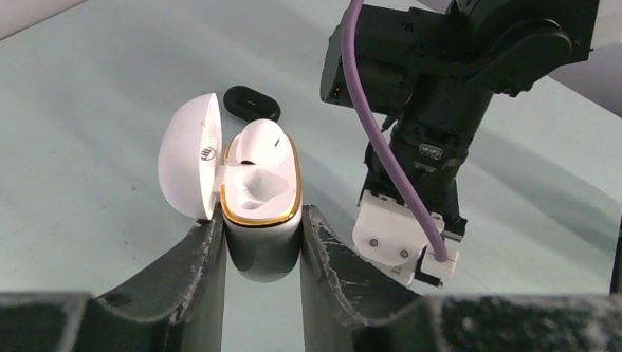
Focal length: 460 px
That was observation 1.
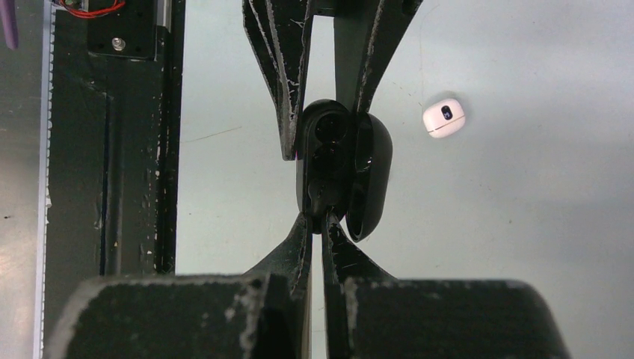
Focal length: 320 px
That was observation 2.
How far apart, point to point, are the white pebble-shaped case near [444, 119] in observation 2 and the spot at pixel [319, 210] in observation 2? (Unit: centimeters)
33.0

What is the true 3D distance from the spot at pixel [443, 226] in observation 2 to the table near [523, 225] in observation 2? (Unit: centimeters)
12.5

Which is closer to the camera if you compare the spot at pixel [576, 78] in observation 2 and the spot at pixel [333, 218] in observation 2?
spot at pixel [333, 218] in observation 2

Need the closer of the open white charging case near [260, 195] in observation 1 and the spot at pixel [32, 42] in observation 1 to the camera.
open white charging case near [260, 195] in observation 1

